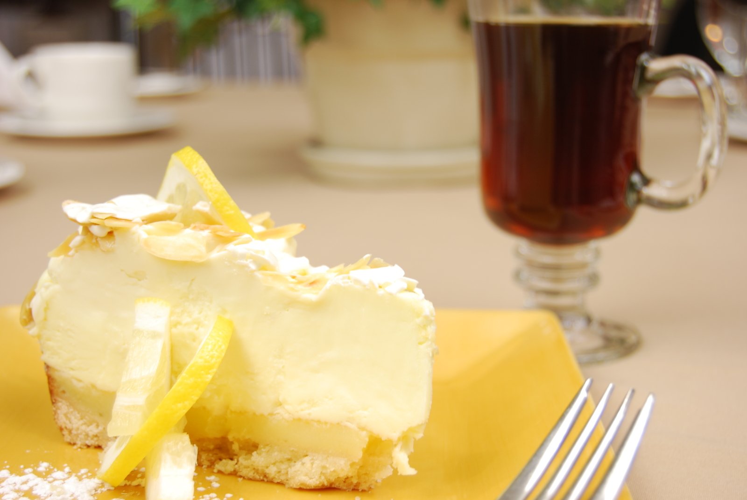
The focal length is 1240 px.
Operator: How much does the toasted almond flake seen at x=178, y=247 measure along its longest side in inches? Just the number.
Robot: 0.6
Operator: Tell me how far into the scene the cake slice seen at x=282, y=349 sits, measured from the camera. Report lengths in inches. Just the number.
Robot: 12.3
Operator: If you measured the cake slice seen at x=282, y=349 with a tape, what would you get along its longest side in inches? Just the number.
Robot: 4.1
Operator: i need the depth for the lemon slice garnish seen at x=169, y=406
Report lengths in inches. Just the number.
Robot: 11.7
